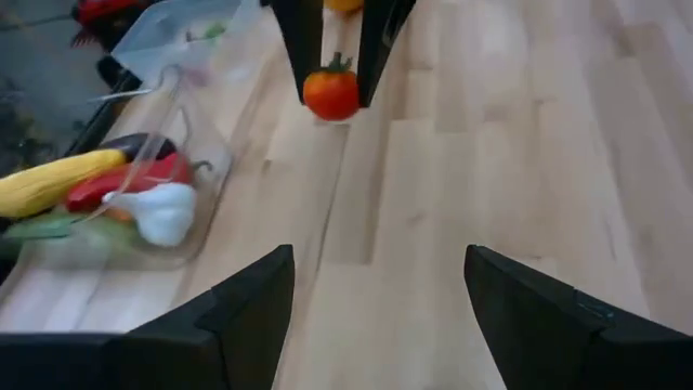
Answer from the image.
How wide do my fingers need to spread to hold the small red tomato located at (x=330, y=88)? 3 cm
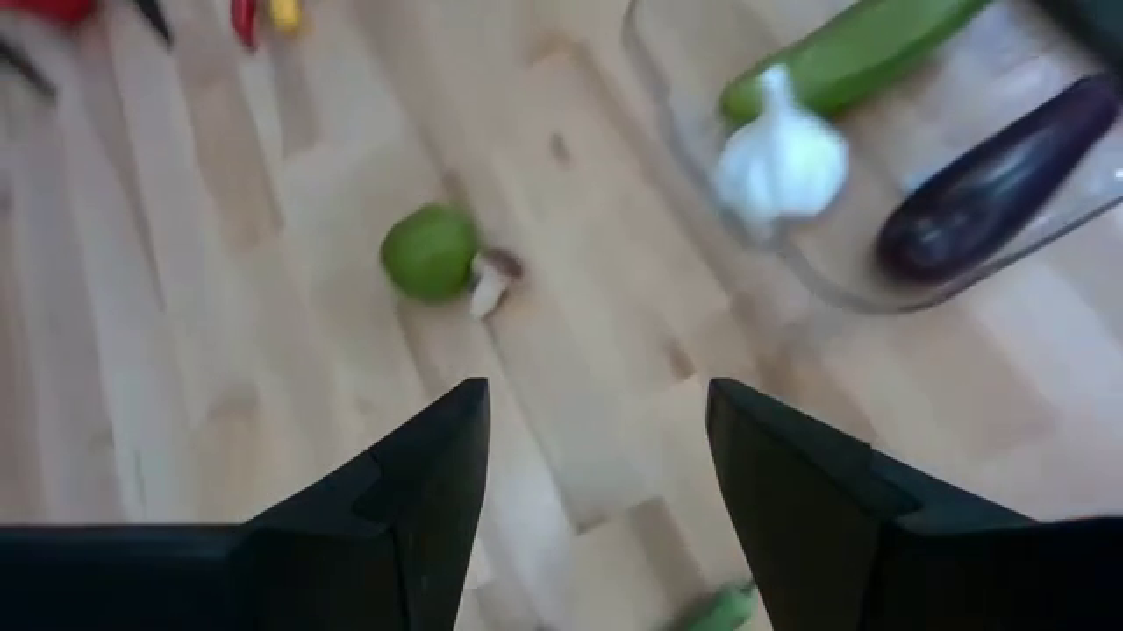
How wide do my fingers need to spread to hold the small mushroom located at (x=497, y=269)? 3 cm
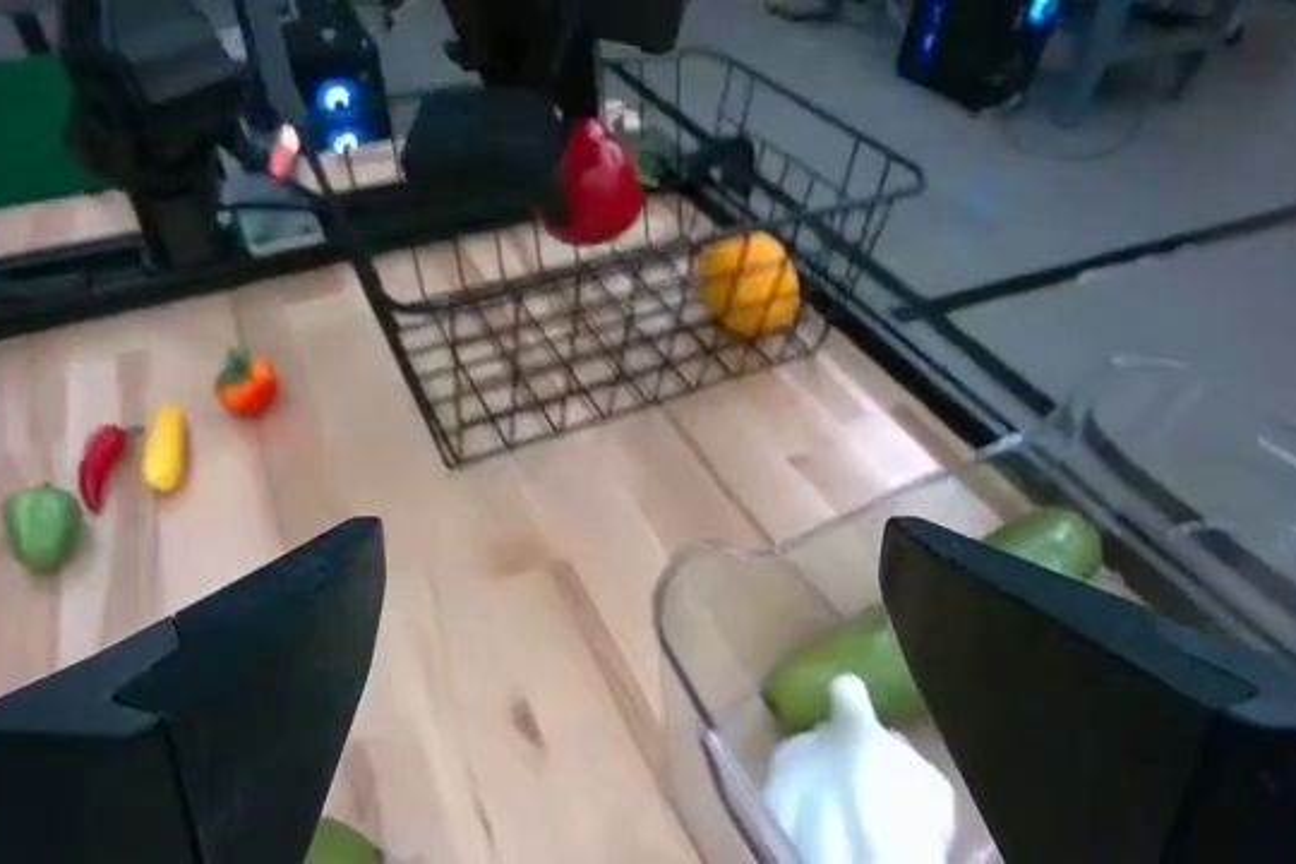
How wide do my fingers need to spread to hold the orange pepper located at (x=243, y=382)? 3 cm
